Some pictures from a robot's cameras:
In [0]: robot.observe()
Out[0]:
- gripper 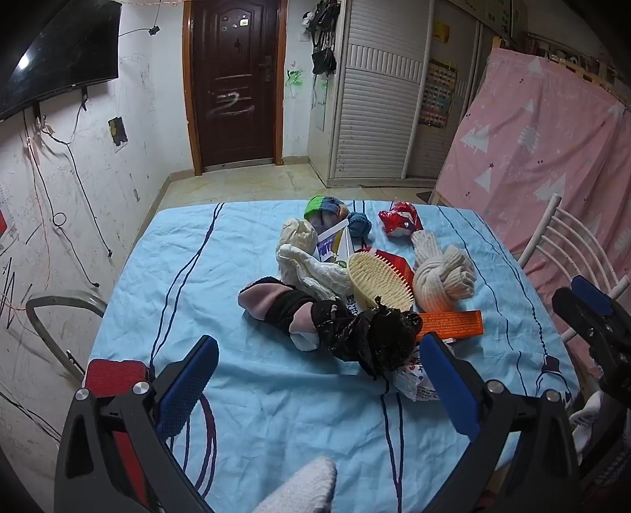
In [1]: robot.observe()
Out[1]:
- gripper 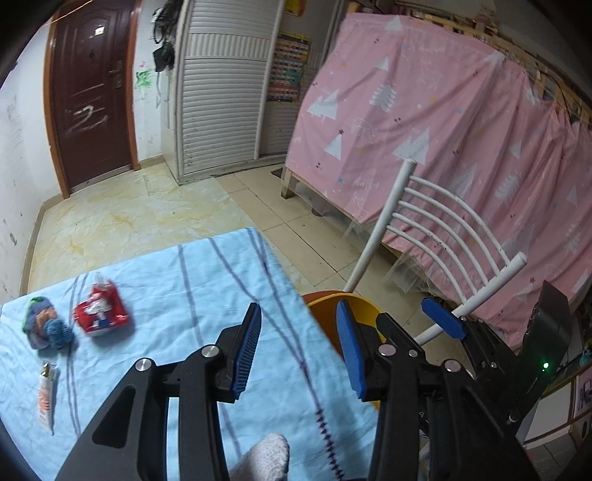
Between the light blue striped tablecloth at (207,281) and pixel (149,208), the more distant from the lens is pixel (149,208).
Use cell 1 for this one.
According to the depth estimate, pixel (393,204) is 50.6 centimetres from the camera.
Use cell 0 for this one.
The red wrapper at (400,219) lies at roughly 29.9 centimetres from the camera.
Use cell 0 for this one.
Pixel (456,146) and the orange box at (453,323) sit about 164.6 centimetres from each other.
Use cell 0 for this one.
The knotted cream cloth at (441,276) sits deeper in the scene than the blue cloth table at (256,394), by 3.7 centimetres.
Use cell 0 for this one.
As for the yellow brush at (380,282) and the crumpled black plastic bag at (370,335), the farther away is the yellow brush.
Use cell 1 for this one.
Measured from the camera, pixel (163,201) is 146.8 centimetres away.
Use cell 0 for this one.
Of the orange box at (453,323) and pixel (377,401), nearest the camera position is pixel (377,401).
